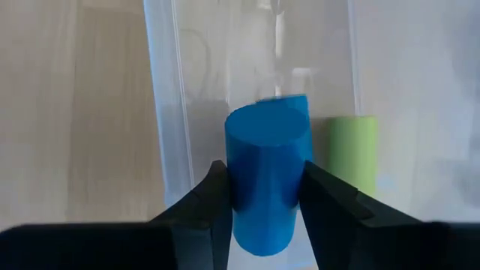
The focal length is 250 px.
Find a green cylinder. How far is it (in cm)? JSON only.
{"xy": [352, 150], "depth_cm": 14.2}
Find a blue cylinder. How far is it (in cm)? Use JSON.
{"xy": [267, 176], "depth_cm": 8.0}
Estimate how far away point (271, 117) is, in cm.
8.9
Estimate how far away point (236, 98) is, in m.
0.157
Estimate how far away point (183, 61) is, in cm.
15.0
